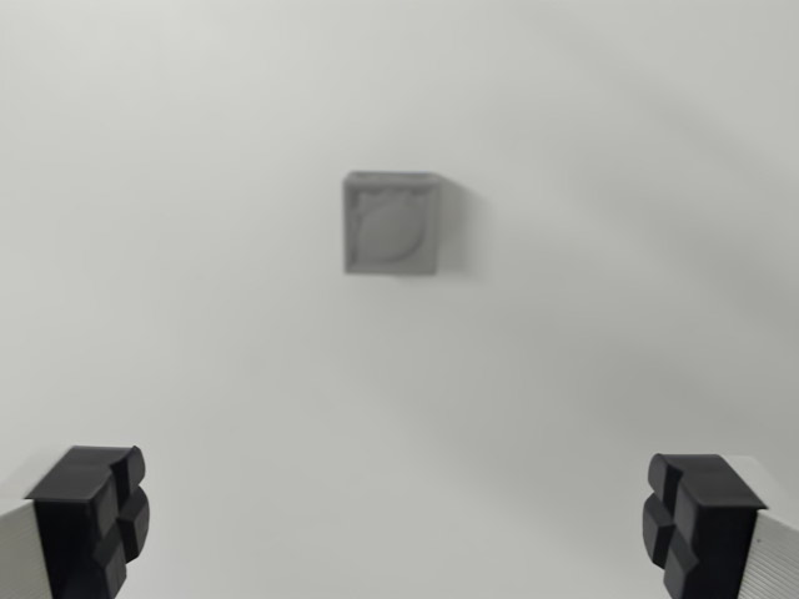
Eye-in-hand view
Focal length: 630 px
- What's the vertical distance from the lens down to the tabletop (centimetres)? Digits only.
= 39.9
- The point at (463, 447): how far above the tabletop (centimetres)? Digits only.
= 0.0
